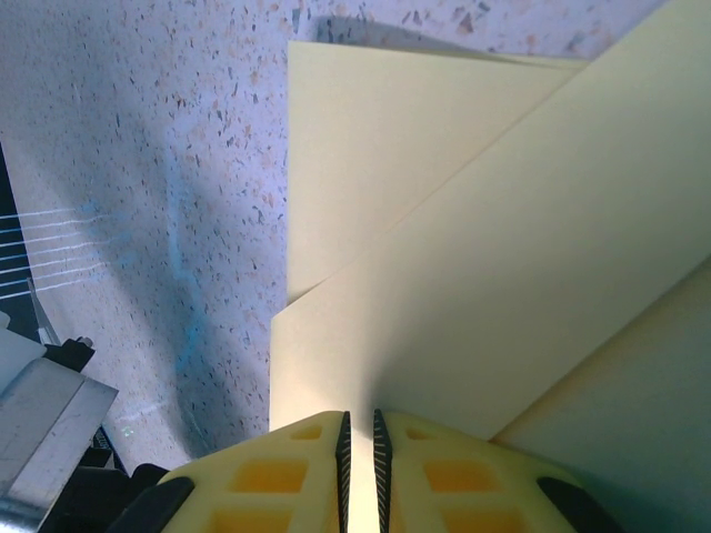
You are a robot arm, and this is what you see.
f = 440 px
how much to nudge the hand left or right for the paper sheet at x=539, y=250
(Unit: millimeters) 24 to the right
